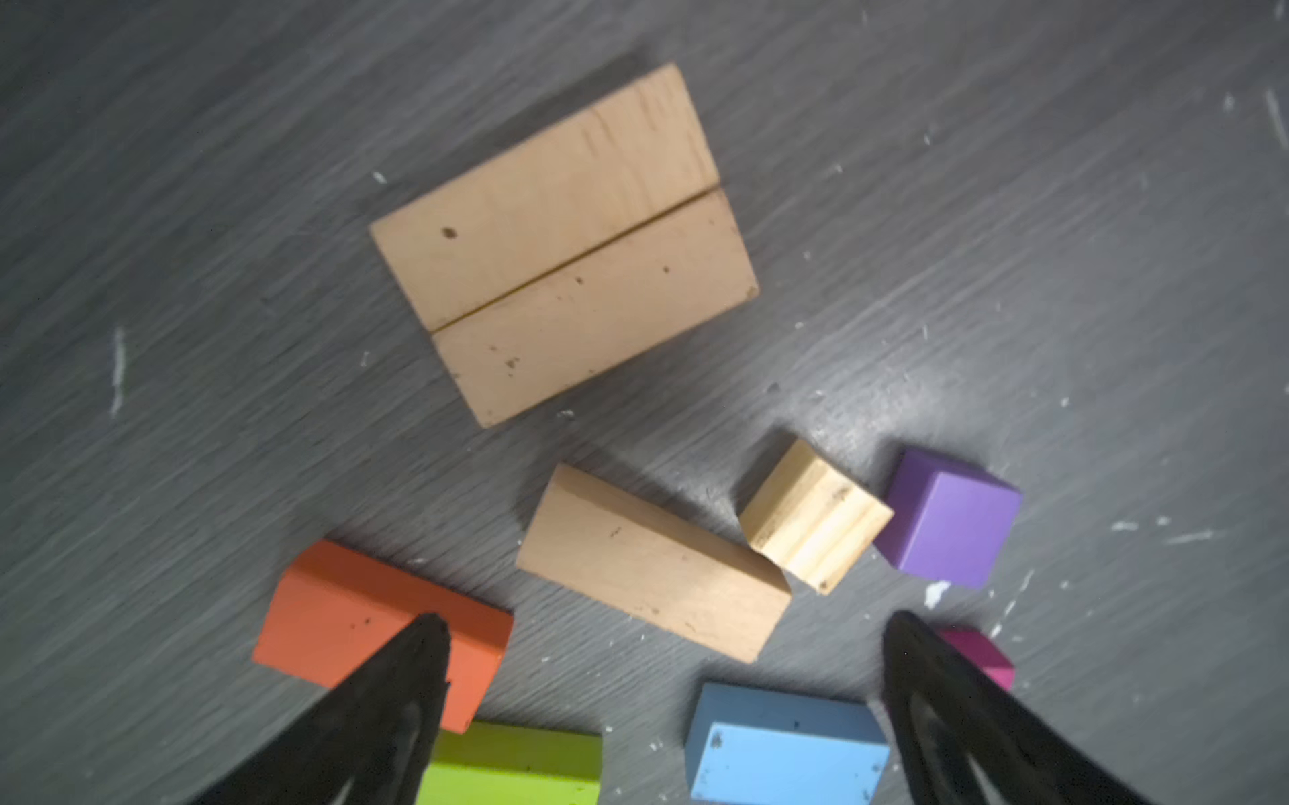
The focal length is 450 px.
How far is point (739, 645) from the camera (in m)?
0.13
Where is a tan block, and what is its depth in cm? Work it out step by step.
Position in the image: (812, 518)
Edges: (764, 483), (858, 556)
Apparent size = sqrt((858 - 764)^2 + (556 - 483)^2) = 119 px
True size: about 3.2 cm
Distance from the camera = focal length * true size / apparent size = 450 * 3.2 / 119 = 12.1 cm
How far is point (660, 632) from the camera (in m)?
0.14
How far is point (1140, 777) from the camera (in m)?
0.17
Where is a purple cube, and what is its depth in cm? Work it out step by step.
Position in the image: (955, 507)
Edges: (925, 577), (967, 464)
Apparent size = sqrt((967 - 925)^2 + (577 - 464)^2) = 121 px
True size: about 3.2 cm
Distance from the camera = focal length * true size / apparent size = 450 * 3.2 / 121 = 11.9 cm
